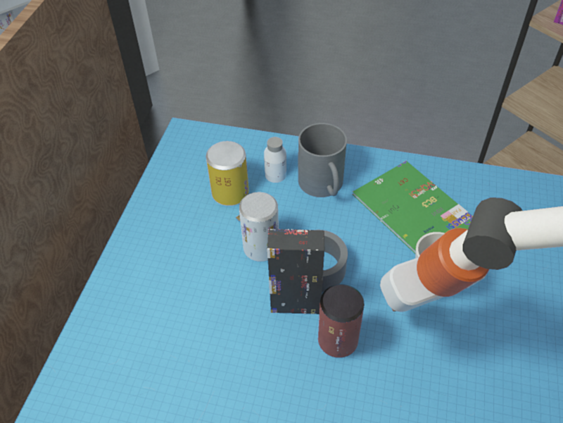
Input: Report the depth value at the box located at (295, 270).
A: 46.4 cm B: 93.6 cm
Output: B: 93.6 cm
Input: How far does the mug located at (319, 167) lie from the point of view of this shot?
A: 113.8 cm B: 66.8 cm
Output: A: 113.8 cm
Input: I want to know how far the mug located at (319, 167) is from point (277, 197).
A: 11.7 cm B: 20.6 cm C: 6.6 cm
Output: A: 11.7 cm
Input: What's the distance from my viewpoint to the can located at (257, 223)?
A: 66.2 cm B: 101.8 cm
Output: B: 101.8 cm
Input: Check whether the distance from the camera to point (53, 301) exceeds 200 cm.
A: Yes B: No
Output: B: No
